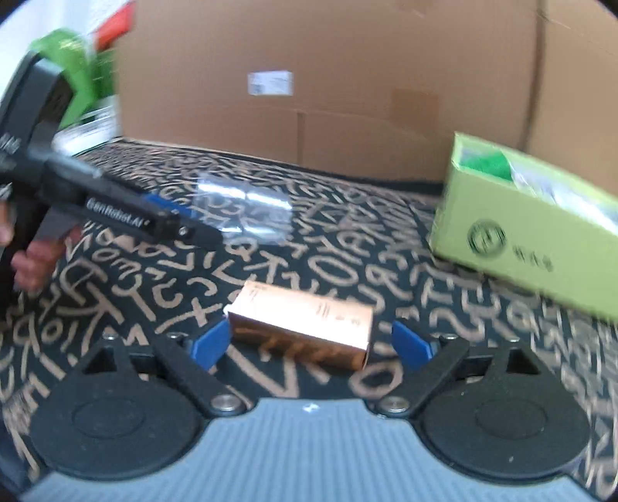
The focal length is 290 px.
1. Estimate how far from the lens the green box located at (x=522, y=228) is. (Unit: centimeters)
around 19 cm
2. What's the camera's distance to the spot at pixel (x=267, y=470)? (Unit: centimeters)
around 4 cm
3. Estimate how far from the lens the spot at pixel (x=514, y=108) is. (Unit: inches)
around 9 in
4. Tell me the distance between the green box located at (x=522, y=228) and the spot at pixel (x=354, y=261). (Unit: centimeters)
around 15 cm
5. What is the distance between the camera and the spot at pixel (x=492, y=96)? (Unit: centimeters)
around 25 cm
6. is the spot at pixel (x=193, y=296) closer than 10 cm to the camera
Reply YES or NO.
NO
